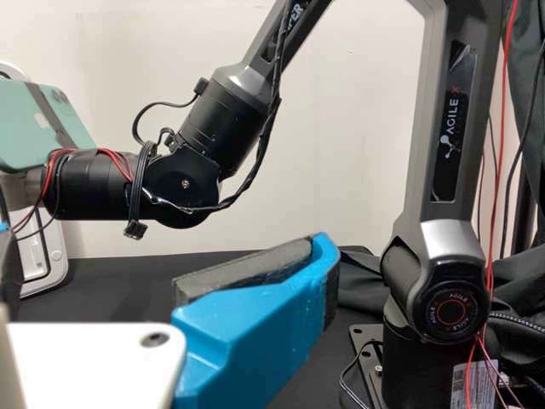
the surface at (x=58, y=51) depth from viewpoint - 675 millimeters
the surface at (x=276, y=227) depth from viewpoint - 774 millimeters
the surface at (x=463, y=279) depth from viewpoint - 292 millimeters
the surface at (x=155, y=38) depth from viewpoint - 681 millimeters
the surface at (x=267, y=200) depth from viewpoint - 759 millimeters
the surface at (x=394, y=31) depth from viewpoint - 700 millimeters
